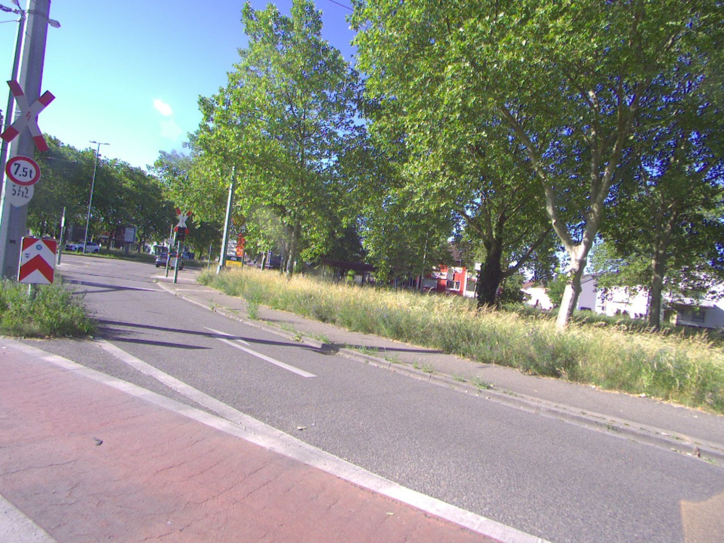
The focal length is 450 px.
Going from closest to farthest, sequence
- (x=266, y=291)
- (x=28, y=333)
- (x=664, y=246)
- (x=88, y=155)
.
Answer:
(x=28, y=333)
(x=266, y=291)
(x=664, y=246)
(x=88, y=155)

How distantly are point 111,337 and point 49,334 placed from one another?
1020 millimetres

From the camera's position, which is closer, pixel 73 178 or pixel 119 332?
pixel 119 332

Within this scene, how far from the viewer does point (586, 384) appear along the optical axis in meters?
8.45

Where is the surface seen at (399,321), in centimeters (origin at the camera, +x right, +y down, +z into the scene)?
(99, 124, 1155)

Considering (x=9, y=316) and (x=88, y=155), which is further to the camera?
(x=88, y=155)

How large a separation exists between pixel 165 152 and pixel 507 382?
4987 cm

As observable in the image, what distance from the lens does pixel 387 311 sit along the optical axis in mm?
11688

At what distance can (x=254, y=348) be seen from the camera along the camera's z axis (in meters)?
9.16

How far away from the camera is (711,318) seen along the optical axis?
58.2 meters

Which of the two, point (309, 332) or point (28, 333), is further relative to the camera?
point (309, 332)

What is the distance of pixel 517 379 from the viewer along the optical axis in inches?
332

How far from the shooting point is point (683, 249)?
1003 inches

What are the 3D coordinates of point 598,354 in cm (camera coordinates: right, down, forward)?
(488, 166, 906)

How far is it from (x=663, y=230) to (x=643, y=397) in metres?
25.7

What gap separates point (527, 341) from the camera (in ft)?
33.3

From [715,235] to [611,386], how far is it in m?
23.8

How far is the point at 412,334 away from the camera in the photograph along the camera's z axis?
11526 mm

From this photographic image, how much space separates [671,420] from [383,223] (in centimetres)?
2424

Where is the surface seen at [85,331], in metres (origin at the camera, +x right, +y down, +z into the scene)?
(-4.81, 1.00, 7.86)

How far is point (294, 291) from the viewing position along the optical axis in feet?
55.5

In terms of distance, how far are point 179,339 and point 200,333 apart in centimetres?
112

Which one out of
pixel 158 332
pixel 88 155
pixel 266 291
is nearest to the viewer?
pixel 158 332
